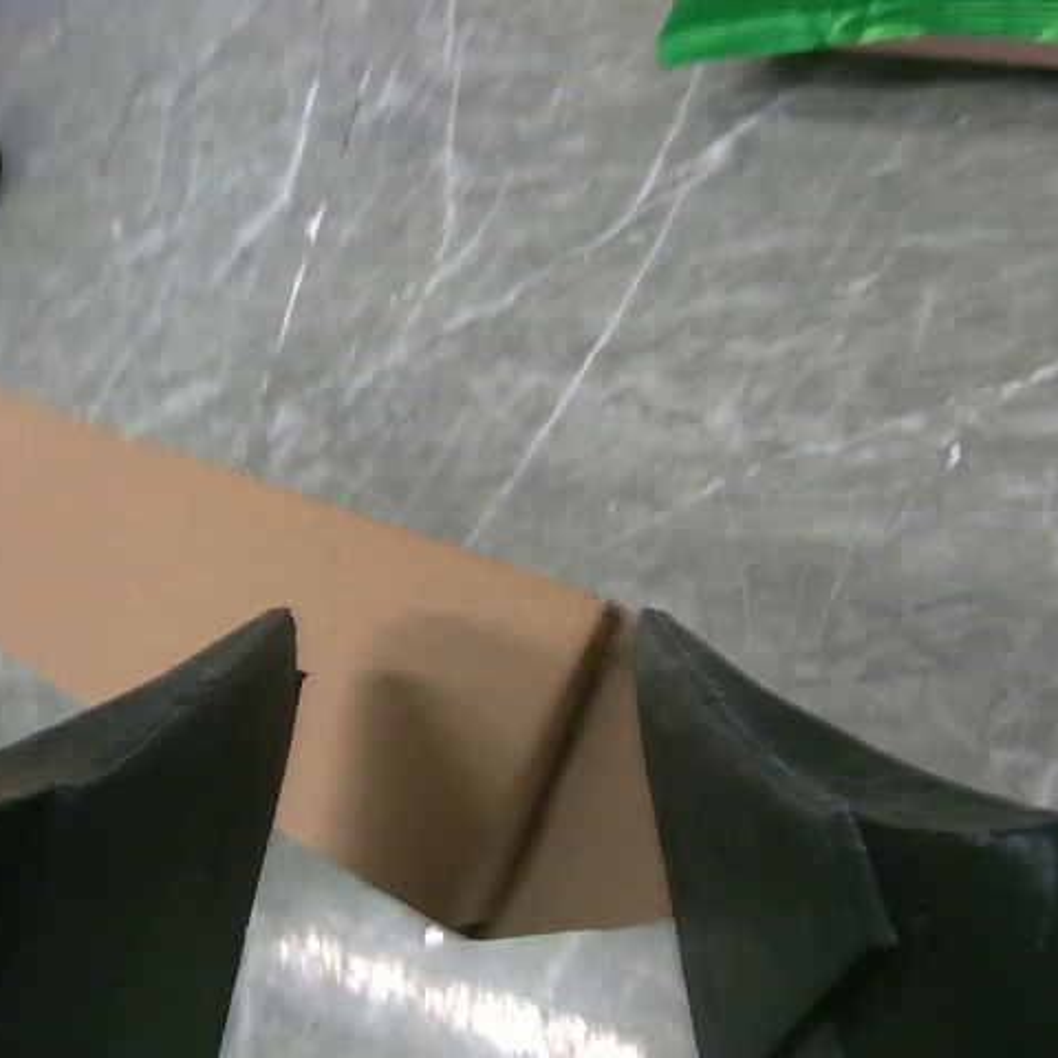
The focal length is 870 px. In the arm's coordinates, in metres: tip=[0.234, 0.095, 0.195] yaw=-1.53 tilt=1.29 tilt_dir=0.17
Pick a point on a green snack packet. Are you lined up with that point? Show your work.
Green snack packet: at (715, 38)
Where the gripper would land, going straight down: (488, 644)
Offset right in the picture ≈ 0.039 m
Offset up in the picture ≈ 0.295 m
Picture right, in the arm's axes = (cos(yaw), sin(yaw)) = (cos(-1.53), sin(-1.53)) = (0.041, -0.999)
Picture up, in the arm's axes = (-sin(yaw), cos(yaw)) = (0.999, 0.041)
Move = offset right · picture right + offset up · picture up = 0.039 · (0.041, -0.999) + 0.295 · (0.999, 0.041) = (0.296, -0.027) m
Goal = tip + move = (0.234, 0.095) + (0.296, -0.027) = (0.530, 0.068) m
Length of the move = √(0.296² + (-0.027)²) = 0.297 m
Lined up (within 0.02 m)? 0.297 ≥ 0.02, so no
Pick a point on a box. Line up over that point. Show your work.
Box: at (466, 770)
Where the gripper would land, going straight down: (488, 644)
Offset right in the picture ≈ -0.004 m
Offset up in the picture ≈ -0.022 m
Picture right, in the arm's axes = (cos(yaw), sin(yaw)) = (cos(-1.53), sin(-1.53)) = (0.041, -0.999)
Picture up, in the arm's axes = (-sin(yaw), cos(yaw)) = (0.999, 0.041)
Move = offset right · picture right + offset up · picture up = -0.004 · (0.041, -0.999) + (-0.022) · (0.999, 0.041) = (-0.022, 0.003) m
Goal = tip + move = (0.234, 0.095) + (-0.022, 0.003) = (0.212, 0.098) m
Length of the move = √((-0.022)² + 0.003²) = 0.022 m
Already lined up (within 0.02 m)? 0.022 ≥ 0.02, so no
